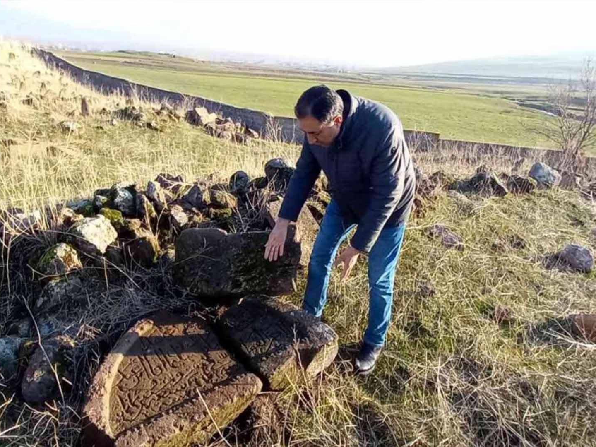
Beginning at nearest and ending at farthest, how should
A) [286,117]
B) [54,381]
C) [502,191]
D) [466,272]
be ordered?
[54,381]
[466,272]
[502,191]
[286,117]

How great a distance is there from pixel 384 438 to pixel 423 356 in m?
0.91

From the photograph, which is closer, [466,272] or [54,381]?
[54,381]

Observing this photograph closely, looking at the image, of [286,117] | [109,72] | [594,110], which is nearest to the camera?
[594,110]

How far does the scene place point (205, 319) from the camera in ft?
11.4

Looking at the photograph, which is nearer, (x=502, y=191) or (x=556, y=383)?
(x=556, y=383)

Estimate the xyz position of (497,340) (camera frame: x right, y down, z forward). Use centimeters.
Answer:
(176, 104, 407)

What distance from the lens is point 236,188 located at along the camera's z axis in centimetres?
525

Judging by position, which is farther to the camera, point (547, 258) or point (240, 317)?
point (547, 258)

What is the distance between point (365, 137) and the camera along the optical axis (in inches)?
114

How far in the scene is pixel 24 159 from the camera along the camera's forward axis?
6778mm

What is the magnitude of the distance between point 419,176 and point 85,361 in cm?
494

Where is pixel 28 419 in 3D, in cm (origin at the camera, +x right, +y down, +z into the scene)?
(-170, 124, 262)

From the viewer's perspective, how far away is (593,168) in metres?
12.6

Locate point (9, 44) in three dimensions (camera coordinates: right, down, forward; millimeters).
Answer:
(-21432, -13312, 30837)

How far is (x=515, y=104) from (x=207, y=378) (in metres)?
54.0

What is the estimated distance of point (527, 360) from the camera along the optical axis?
3892mm

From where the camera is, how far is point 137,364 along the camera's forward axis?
112 inches

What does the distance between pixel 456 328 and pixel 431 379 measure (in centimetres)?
75

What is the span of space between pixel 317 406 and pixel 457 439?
3.20 feet

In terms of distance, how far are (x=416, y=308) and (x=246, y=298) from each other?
5.59 feet

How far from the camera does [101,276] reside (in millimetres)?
3709

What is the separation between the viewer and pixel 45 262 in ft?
11.6
